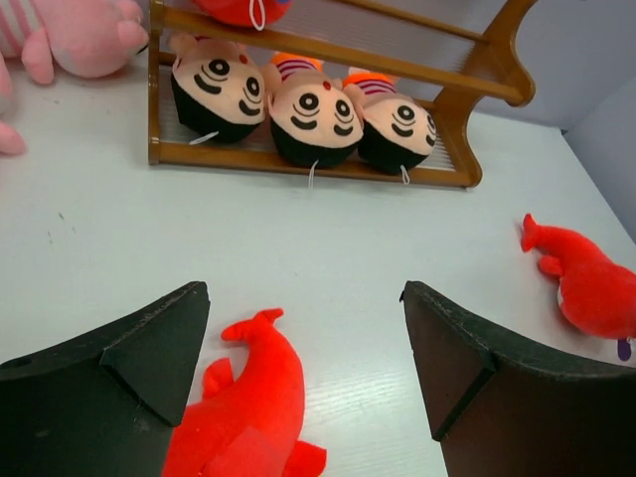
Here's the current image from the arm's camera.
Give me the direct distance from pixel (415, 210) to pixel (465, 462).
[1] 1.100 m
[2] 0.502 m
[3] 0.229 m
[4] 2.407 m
[2]
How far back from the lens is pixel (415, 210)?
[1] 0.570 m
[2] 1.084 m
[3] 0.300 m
[1]
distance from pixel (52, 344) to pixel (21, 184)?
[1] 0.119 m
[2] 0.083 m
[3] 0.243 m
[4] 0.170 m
[4]
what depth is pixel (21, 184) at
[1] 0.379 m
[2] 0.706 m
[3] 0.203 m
[1]
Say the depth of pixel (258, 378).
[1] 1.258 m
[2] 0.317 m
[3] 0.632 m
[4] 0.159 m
[2]
